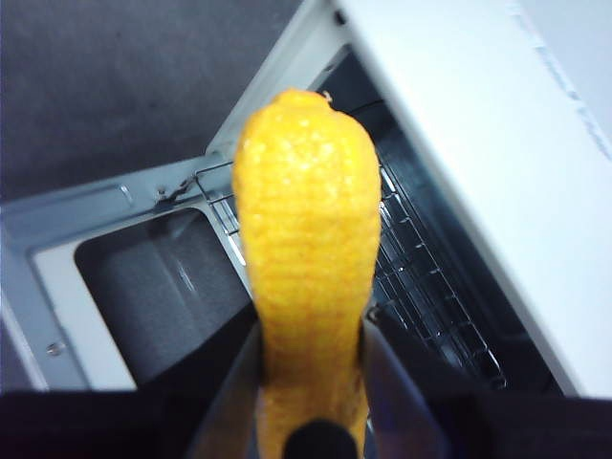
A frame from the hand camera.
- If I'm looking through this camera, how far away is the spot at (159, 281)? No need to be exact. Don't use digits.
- thirty-one centimetres
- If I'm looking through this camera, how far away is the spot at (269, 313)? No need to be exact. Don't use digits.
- eleven centimetres
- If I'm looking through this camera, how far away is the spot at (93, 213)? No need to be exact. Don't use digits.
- twenty-four centimetres
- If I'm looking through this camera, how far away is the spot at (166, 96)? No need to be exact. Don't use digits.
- thirty-seven centimetres
